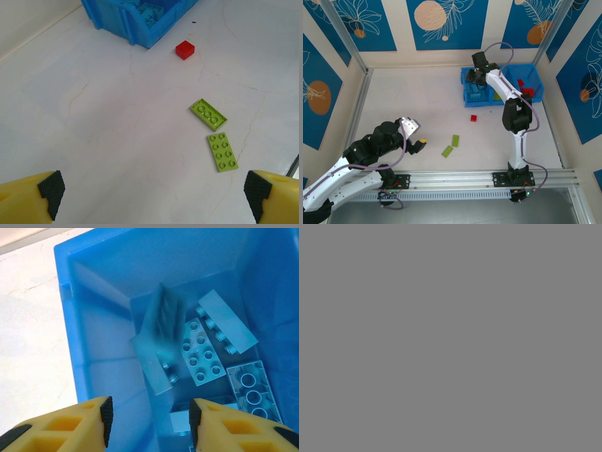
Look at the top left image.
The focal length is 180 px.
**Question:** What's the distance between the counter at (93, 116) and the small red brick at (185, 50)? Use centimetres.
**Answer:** 25.2

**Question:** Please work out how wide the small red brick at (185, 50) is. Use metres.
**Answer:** 0.040

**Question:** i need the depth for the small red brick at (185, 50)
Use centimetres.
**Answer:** 41.5

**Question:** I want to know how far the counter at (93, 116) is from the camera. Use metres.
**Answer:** 0.389

